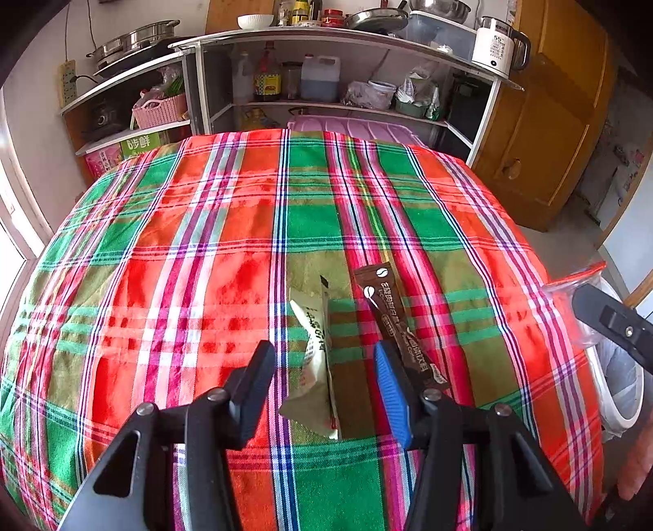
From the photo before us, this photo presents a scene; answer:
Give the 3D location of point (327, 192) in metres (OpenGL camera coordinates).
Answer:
(0.005, 0.082, -0.223)

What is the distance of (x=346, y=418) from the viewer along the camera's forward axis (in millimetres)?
112

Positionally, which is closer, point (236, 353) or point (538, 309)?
point (236, 353)

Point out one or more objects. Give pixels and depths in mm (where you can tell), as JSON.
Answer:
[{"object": "plaid tablecloth", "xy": [204, 253], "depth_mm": 169}, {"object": "beige sachet wrapper", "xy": [316, 360]}, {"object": "brown coffee stick wrapper", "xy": [396, 323], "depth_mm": 137}, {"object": "wooden door", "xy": [551, 135]}]

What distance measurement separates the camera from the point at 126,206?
201 millimetres

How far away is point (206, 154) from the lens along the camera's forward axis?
24.5cm

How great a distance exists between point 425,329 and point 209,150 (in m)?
0.290

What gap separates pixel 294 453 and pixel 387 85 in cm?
124.4

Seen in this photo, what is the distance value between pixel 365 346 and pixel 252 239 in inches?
4.34

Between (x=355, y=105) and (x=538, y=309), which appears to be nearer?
(x=538, y=309)

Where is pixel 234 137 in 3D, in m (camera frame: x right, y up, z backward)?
(-0.109, 0.177, -0.259)

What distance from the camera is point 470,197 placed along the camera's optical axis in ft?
0.815

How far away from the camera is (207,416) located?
6.3 cm

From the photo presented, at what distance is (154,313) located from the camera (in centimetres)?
13.6

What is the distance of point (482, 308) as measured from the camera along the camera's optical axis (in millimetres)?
156

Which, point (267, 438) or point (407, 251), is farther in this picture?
point (407, 251)

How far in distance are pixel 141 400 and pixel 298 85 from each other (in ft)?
3.707

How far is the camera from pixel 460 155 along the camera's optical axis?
87.0cm
